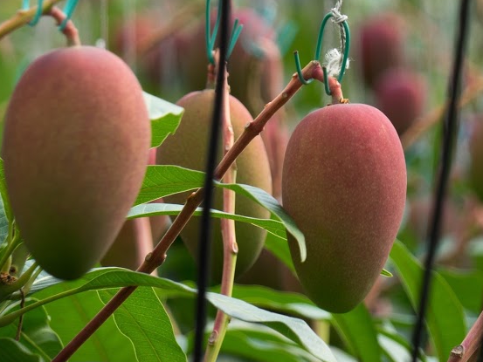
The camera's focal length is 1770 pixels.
Q1. Which is nearer to us in this shot, the spot at pixel <5, 248> or the spot at pixel <87, 72>?
A1. spot at pixel <87, 72>

Q2. Checking: how far is the mango at <74, 154> from my camera right now (cm)? Digits only.
A2. 85.8

Q3. Give me the depth of the spot at pixel <35, 147>. I need it in cm. Digits only.
A3. 85.7

